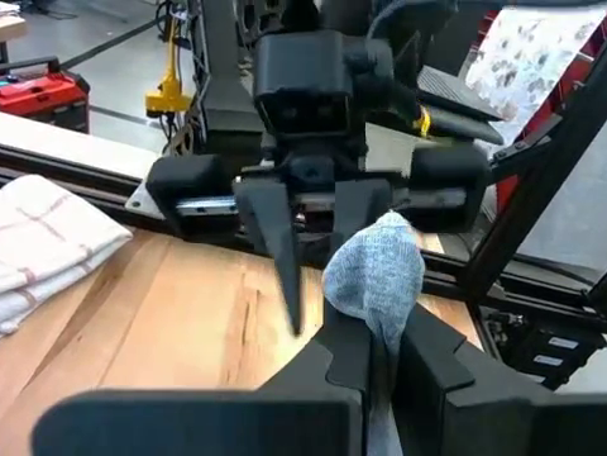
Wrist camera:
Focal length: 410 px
Say the depth of the point at (244, 250). About 50.8 cm.
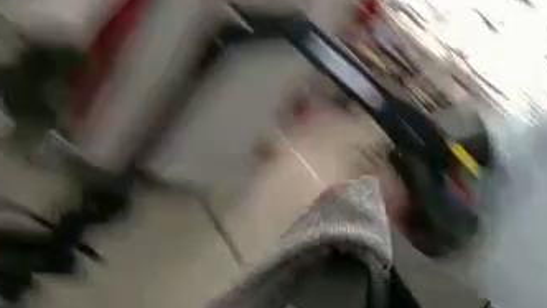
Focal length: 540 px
Say the depth of the point at (63, 239). About 69.4 cm.
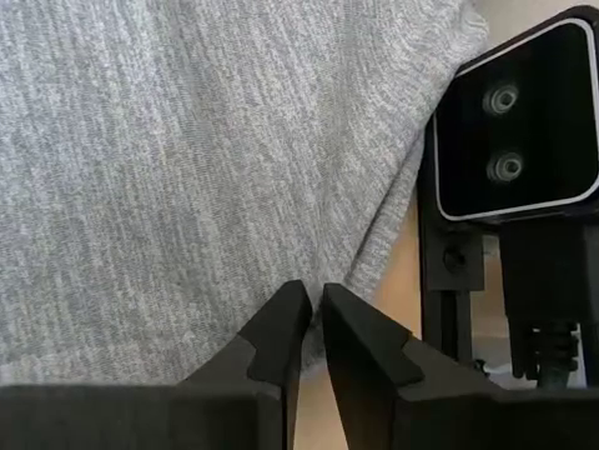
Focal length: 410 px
Say the depth of the point at (97, 376). About 9.5 cm.
